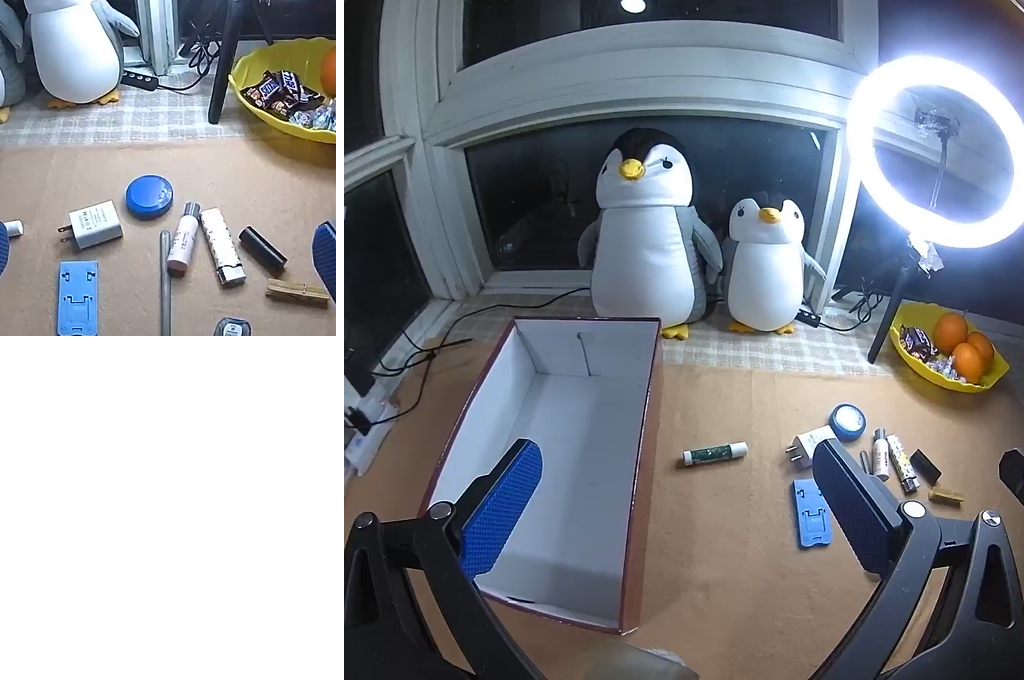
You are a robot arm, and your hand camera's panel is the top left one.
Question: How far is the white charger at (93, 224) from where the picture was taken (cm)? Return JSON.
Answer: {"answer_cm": 34.5}

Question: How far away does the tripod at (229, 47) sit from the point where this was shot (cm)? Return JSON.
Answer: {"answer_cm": 44.7}

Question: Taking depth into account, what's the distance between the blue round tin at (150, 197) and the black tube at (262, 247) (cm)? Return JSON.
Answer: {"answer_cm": 13.0}

